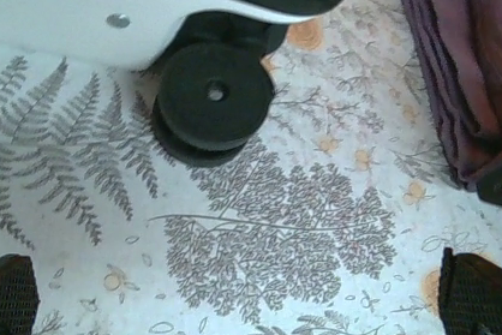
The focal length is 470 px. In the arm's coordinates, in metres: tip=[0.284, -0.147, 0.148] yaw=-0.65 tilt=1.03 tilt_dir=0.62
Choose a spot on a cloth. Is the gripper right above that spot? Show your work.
Cloth: pixel (484, 9)
Where the gripper would land: (96, 328)
Offset right in the picture: about 0.289 m
Offset up in the picture: about 0.260 m
Picture right, in the arm's axes = (cos(yaw), sin(yaw)) = (cos(-0.65), sin(-0.65)) = (0.796, -0.605)
Picture up, in the arm's axes = (-sin(yaw), cos(yaw)) = (0.605, 0.796)
Move = offset right * picture right + offset up * picture up = 0.289 * (0.796, -0.605) + 0.260 * (0.605, 0.796) = (0.387, 0.032) m
New position = tip + move = (0.284, -0.147) + (0.387, 0.032) = (0.671, -0.115) m
Length of the move = sqrt(0.387^2 + 0.032^2) = 0.388 m
Lined up (within 0.02 m)? 0.388 >= 0.02, so no
